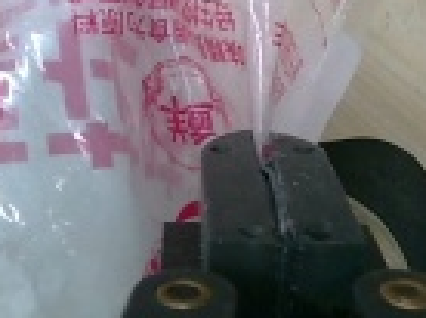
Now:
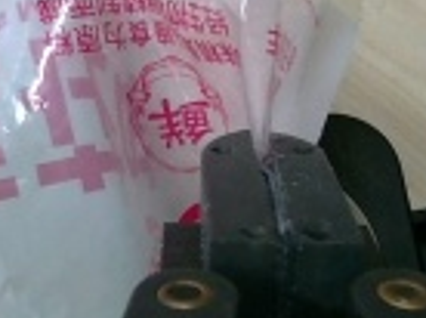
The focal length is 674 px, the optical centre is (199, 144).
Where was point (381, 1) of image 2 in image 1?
[407, 8]
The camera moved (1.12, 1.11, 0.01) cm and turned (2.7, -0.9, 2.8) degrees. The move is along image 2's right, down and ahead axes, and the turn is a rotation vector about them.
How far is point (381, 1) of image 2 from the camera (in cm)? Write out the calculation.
Same point in image 1: (407, 8)
Lens distortion: small
With the camera's turn undone = (407, 8) rotated by (-2.7, 0.9, -2.8) degrees = (411, 30)
Disparity in x = 411 - 381 = 30 px
Pixels from centre = 411 - 199 = 212 px
Depth = (focal length * move right - pixels from centre * move ahead) / disparity = (674 * 1.12 - 212 * 0.01) / 30 = (754.88 - 2.12) / 30 = 752.76 / 30 = 25.1 cm
